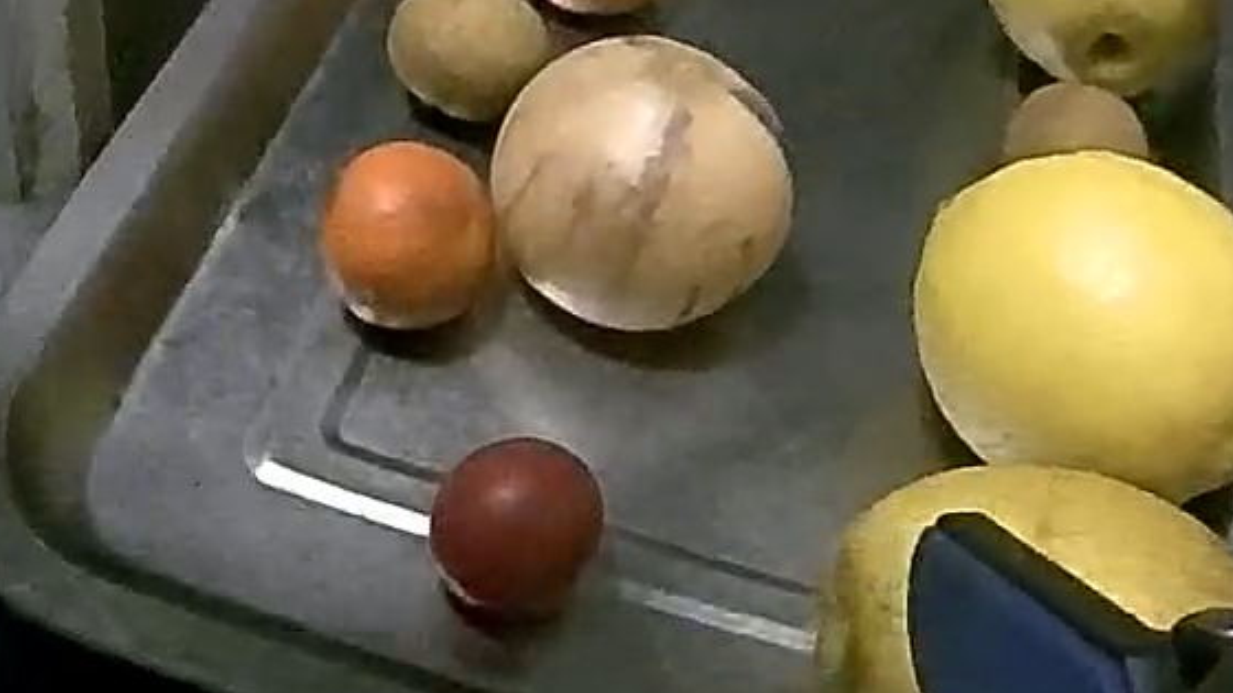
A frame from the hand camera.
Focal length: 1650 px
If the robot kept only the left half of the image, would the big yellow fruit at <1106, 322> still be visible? no
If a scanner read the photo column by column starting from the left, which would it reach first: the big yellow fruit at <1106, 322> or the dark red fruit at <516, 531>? the dark red fruit
